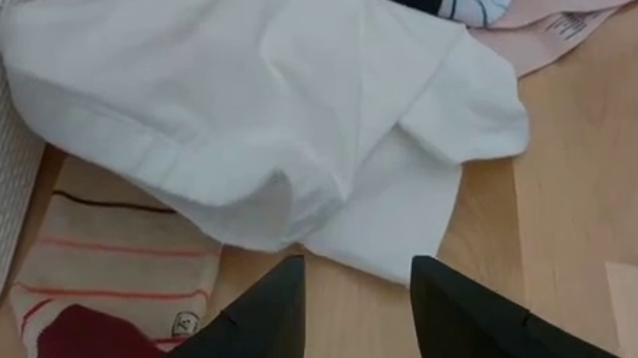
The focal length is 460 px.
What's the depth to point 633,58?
Its depth is about 305 millimetres.
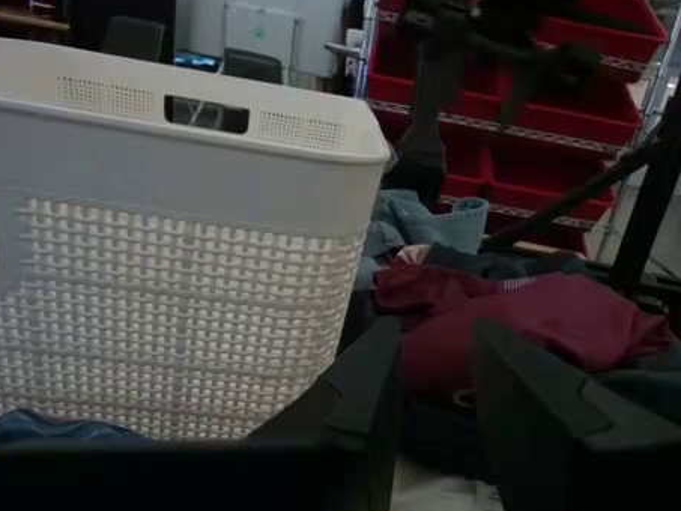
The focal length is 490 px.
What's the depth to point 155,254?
Its depth is about 150 millimetres.
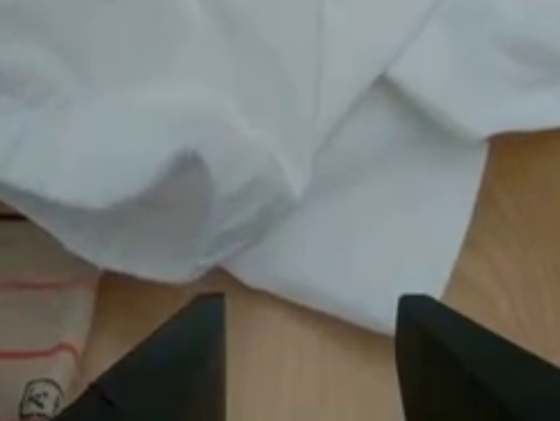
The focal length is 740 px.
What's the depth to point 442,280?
Its depth is about 197 millimetres.
